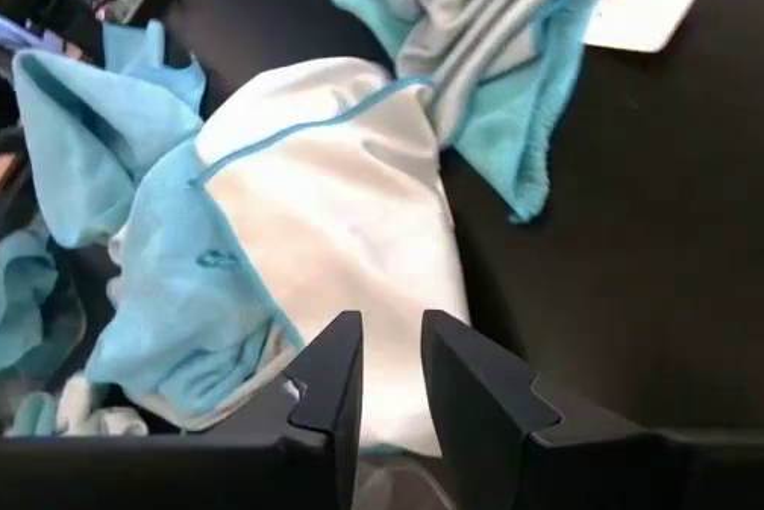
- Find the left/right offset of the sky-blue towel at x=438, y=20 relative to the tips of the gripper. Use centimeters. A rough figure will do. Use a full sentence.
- Centering the tool tip on the sky-blue towel at x=438, y=20 calls for a sideways translation of 4 cm right.
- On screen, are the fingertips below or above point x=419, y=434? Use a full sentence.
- The fingertips appear above point x=419, y=434 in the picture.
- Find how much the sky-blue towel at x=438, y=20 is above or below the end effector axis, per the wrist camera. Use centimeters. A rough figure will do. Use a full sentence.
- In the wrist camera image, the vertical offset of the sky-blue towel at x=438, y=20 from the gripper's pointing line is 8 cm up.
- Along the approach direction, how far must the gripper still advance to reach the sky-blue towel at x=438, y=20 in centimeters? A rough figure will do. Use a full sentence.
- In the pointing direction, the distance still to close between the jaws and the sky-blue towel at x=438, y=20 is 21 cm.
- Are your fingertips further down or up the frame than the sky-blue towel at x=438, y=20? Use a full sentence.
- In the frame, the fingertips appear further down.
